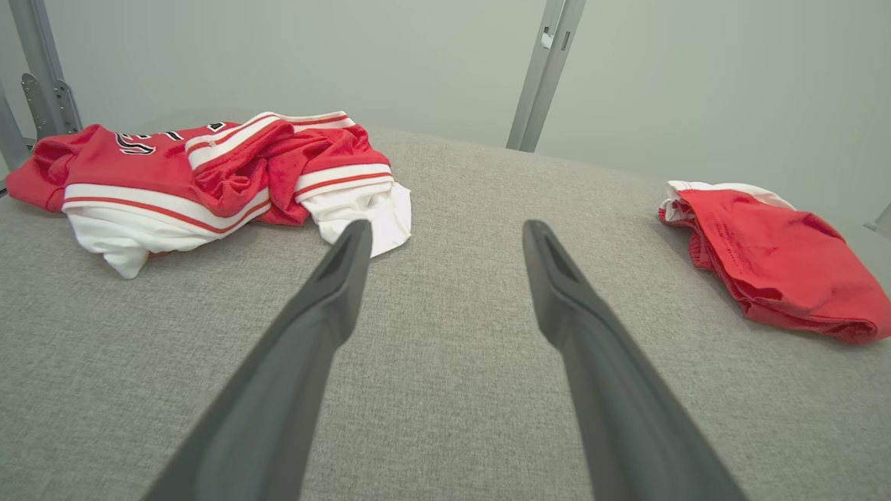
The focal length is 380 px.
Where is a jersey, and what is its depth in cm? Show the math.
Location: (174, 169)
Opposite edges: (38, 207), (396, 180)
Apparent span = √((396 − 38)² + (207 − 180)²) = 359 px
True span ≈ 26.1 cm
Distance = focal length × true span ÷ apparent span = 380 × 26.1 ÷ 359 = 27.6 cm
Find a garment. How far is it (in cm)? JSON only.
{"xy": [782, 262], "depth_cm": 29.7}
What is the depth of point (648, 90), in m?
0.78
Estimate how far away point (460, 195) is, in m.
0.36
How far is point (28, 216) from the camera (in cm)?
25.8
